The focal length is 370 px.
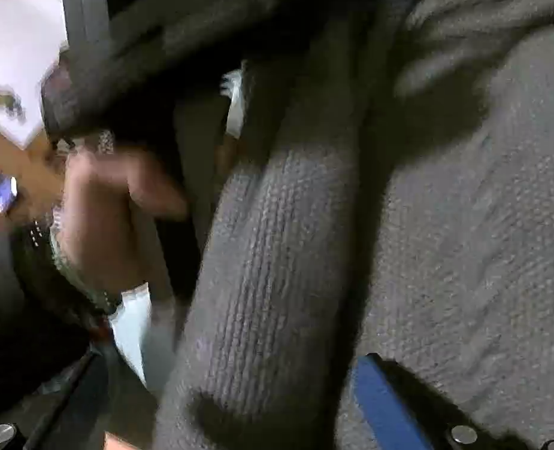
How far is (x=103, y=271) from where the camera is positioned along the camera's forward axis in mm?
168

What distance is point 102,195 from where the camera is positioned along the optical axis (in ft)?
0.497

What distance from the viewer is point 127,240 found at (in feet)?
0.544

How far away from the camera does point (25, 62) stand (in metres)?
1.831
